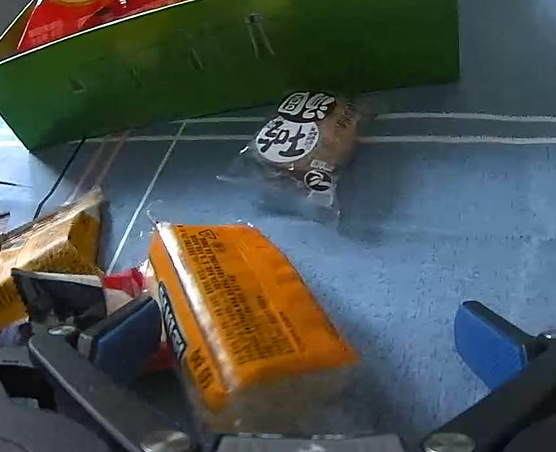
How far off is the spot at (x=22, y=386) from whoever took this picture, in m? 0.076 metres
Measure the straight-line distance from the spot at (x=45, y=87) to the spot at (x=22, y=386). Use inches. 8.5 inches
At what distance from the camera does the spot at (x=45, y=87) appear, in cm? 24.3 centimetres
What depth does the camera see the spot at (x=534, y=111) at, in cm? 19.3 centimetres
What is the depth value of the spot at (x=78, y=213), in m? 0.217 metres
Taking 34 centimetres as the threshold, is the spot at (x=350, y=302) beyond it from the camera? No
